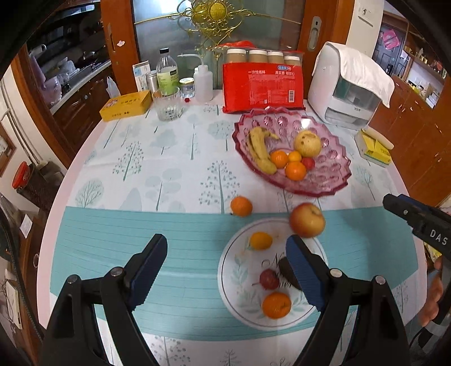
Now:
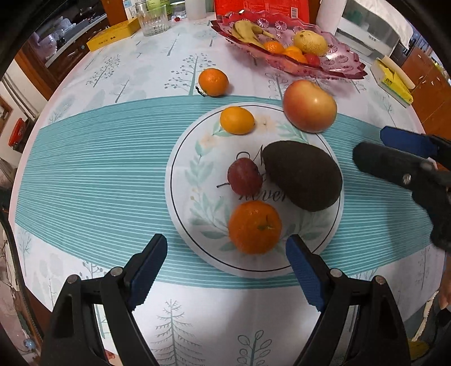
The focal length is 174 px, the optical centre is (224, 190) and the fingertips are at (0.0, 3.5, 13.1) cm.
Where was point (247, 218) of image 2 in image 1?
[272, 302]
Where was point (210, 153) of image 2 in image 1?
[245, 262]
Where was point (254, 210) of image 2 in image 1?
[275, 297]
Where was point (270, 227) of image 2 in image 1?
[285, 306]
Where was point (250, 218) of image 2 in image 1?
[275, 303]
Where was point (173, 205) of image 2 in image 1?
[226, 298]
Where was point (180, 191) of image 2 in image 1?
[229, 289]
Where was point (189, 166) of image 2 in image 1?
[233, 273]
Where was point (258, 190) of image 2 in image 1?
[277, 286]
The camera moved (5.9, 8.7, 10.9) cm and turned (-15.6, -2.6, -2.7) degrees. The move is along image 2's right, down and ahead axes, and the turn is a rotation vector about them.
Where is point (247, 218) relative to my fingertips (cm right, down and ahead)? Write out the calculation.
Same point in image 1: (272, 302)
Lens distortion: too large to triangulate
Estimated depth ≈ 13.1 cm
Right of the camera = (x - centre x) · depth / focal length = (247 - 224) · 13.1 / 174 = 1.7 cm
Down from the camera = (y - centre y) · depth / focal length = (218 - 190) · 13.1 / 174 = 2.1 cm
Offset = (right, down, depth) - fingertips = (1.7, 2.1, 13.1) - (0.0, 3.5, 13.1) = (1.7, -1.4, 0.0) cm
Between the fingers? maybe
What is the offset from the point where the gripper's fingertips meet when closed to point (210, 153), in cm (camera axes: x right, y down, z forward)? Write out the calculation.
Same point in image 1: (245, 262)
Lens distortion: too large to triangulate
Estimated depth ≈ 18.5 cm
Right of the camera ≈ -1.5 cm
Down from the camera ≈ -4.1 cm
Offset = (right, down, depth) - fingertips = (-1.5, -4.1, 18.5) - (0.0, 3.5, 13.1) = (-1.5, -7.6, 5.4) cm
Between the fingers? no
